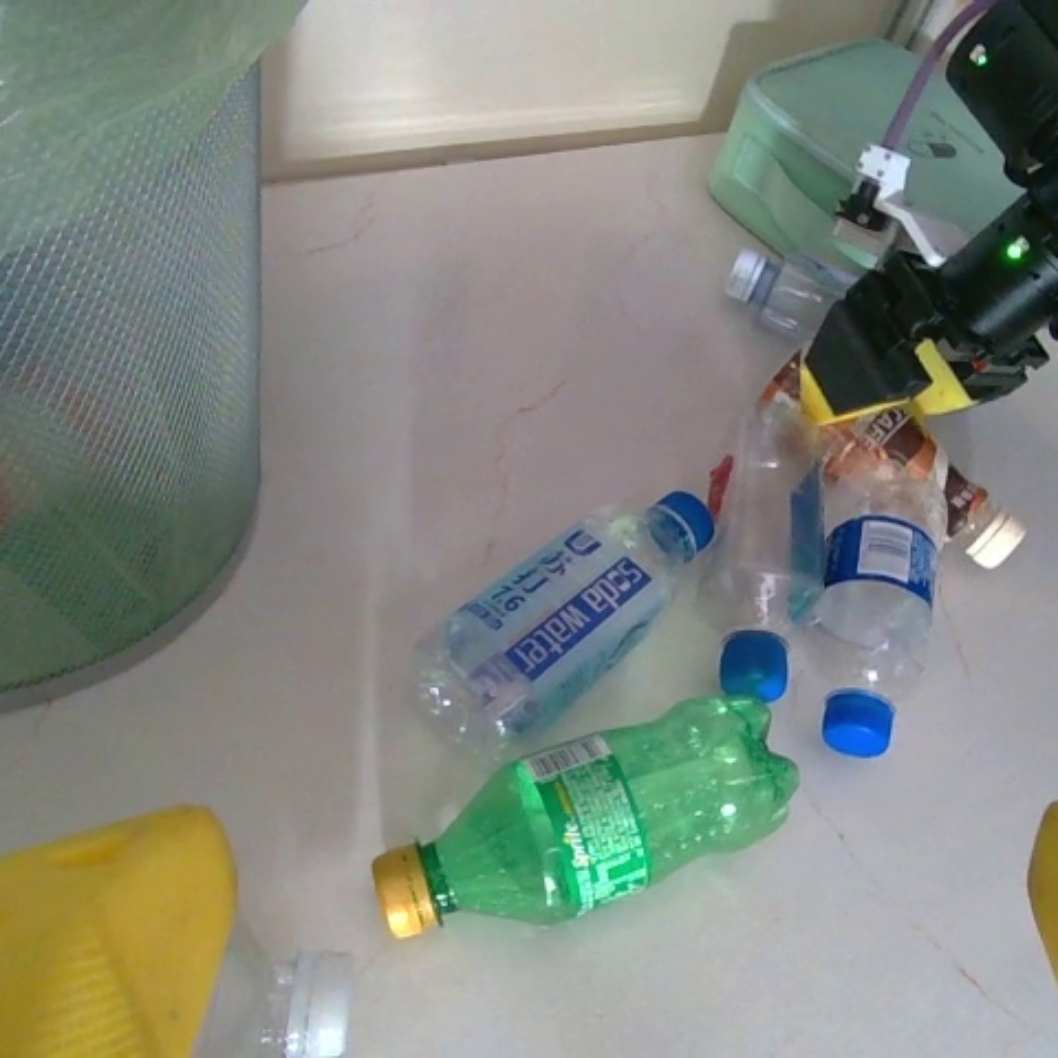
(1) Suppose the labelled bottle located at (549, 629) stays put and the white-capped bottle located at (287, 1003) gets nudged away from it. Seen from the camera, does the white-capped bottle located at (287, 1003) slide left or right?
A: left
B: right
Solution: A
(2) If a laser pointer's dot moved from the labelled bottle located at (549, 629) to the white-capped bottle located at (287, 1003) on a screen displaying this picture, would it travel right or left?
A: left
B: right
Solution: A
